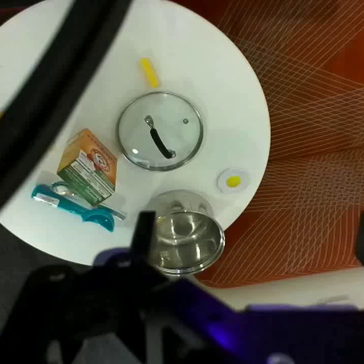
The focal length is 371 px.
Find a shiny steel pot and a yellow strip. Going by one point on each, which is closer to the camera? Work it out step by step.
Shiny steel pot: at (191, 243), depth ≈ 80.9 cm
Yellow strip: at (149, 72), depth ≈ 65.0 cm
Depths: 65.0 < 80.9
Closer to the camera: yellow strip
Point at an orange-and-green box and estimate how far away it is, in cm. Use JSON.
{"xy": [90, 164], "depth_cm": 62.0}
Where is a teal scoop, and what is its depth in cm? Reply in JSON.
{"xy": [70, 205], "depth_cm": 76.1}
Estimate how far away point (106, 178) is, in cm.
64.4
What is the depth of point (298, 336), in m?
0.086
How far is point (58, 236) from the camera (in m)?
0.832
